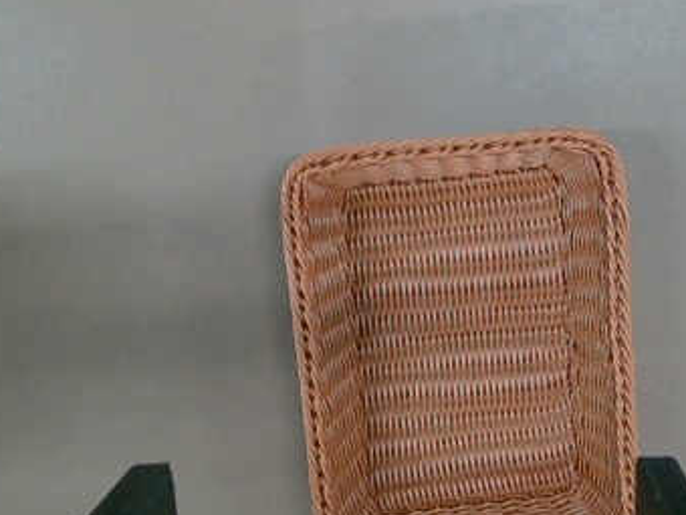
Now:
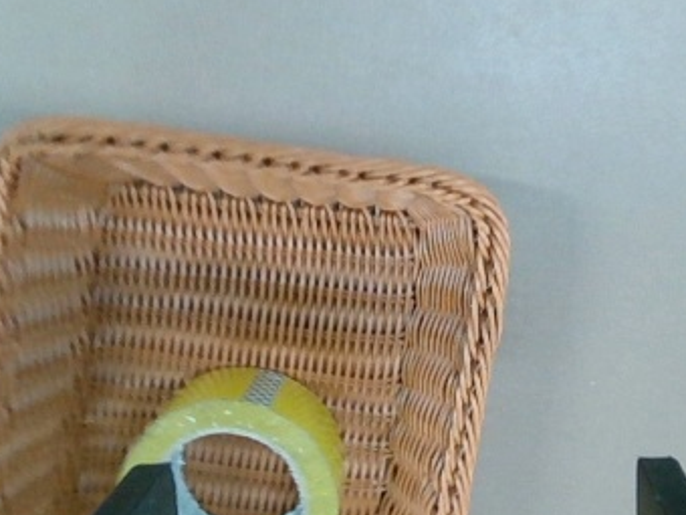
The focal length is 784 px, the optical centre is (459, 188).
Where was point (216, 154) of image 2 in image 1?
[421, 151]
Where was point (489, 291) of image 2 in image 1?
[615, 201]
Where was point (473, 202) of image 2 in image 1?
[592, 145]
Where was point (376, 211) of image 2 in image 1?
[524, 169]
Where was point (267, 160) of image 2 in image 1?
[455, 147]
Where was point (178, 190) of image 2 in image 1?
[391, 184]
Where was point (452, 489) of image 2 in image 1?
[620, 340]
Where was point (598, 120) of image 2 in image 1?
[662, 74]
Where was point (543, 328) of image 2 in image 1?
[656, 226]
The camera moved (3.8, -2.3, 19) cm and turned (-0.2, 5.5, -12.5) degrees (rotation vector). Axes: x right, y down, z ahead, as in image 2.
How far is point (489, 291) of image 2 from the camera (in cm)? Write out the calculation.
In image 1: (615, 201)
Lens distortion: small
Without the rotation = (615, 201) rotated by (0.2, -5.5, 12.5) degrees = (532, 223)
Parallax in y = 223 - 291 = -68 px
Pixels from centre = 223 - 188 = 35 px
Depth = (focal length * move down - pixels from centre * move ahead) / parallax = (784 * (-2.3) - 35 * 19) / (-68) = (-1803.2 - 665) / (-68) = -2468.2 / (-68) = 36.3 cm
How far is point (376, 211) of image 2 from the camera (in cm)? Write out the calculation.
In image 1: (524, 169)
Lens distortion: small
Without the rotation = (524, 169) rotated by (0.2, -5.5, 12.5) degrees = (452, 173)
Parallax in x = 452 - 376 = 76 px
Pixels from centre = 452 - 459 = -7 px
Depth = (focal length * move right - pixels from centre * move ahead) / parallax = (784 * 3.8 - (-7) * 19) / 76 = (2979.2 - (-133)) / 76 = 3112.2 / 76 = 40.9 cm
